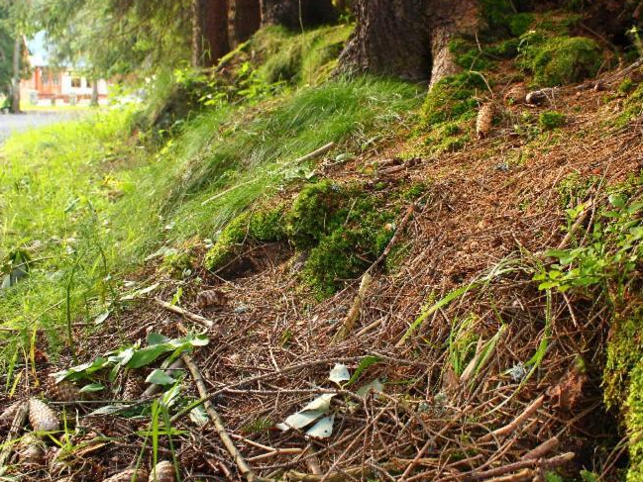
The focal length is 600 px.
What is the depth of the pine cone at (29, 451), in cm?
195.0
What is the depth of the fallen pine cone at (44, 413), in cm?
211.7
